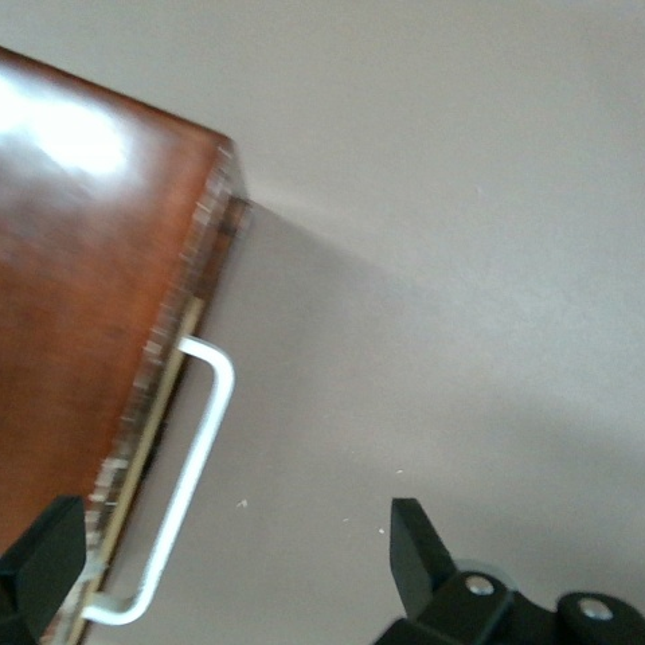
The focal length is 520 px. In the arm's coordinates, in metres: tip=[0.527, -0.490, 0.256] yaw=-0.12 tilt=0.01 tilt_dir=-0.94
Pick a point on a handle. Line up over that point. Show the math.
Handle: pixel (106, 610)
Where the gripper would land: (254, 372)
Offset right in the image: about -0.080 m
Offset up in the image: about -0.101 m
Image right, in the arm's axes = (cos(yaw), sin(yaw)) = (cos(-0.12), sin(-0.12)) = (0.993, -0.120)
Image up, in the arm's axes = (-sin(yaw), cos(yaw)) = (0.120, 0.993)
Move = offset right * image right + offset up * image up = -0.080 * (0.993, -0.120) + (-0.101) * (0.120, 0.993) = (-0.092, -0.091) m
Goal = tip + move = (0.527, -0.490) + (-0.092, -0.091) = (0.435, -0.581) m
Length of the move = sqrt((-0.092)^2 + (-0.091)^2) = 0.129 m
Already lined up (within 0.02 m)? 0.129 >= 0.02, so no
